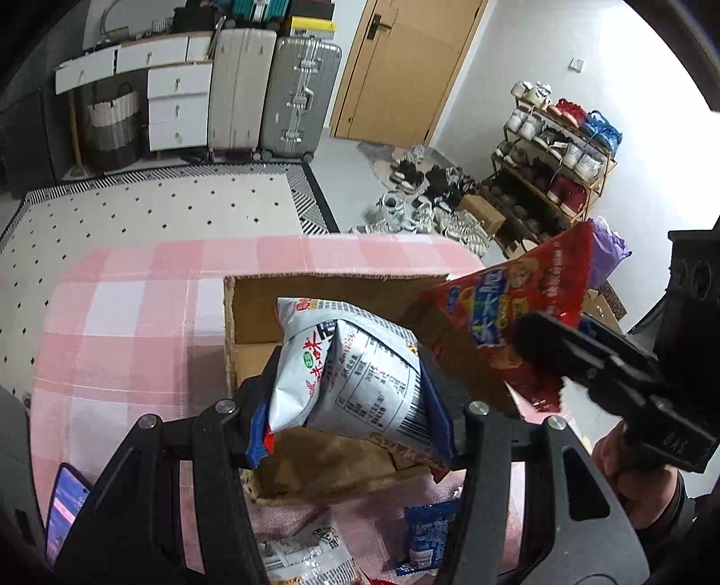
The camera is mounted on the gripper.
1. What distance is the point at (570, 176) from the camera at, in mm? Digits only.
1033
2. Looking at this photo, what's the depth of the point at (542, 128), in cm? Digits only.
111.1
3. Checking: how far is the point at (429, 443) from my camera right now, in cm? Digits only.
8.2
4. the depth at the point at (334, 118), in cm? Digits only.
185.7
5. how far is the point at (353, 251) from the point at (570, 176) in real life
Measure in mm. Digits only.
1397
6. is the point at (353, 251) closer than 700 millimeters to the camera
Yes
